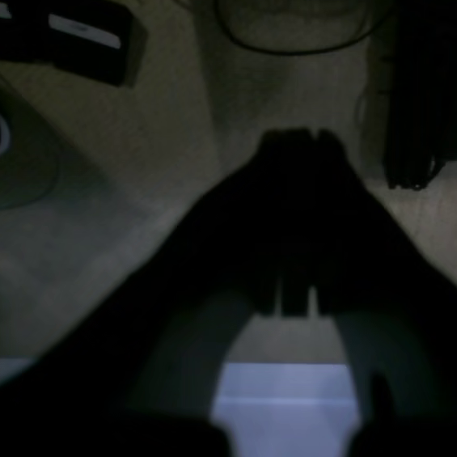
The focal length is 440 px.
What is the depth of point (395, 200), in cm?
80.9
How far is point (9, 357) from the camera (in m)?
1.229
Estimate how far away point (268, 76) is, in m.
0.651
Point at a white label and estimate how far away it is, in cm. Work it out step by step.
Pixel: (66, 25)
Edges: (48, 20), (120, 42)
Apparent span = sqrt((120 - 48)^2 + (42 - 20)^2) = 75 px
True span: about 9.5 cm
Depth = focal length * true span / apparent span = 440 * 9.5 / 75 = 55.7 cm
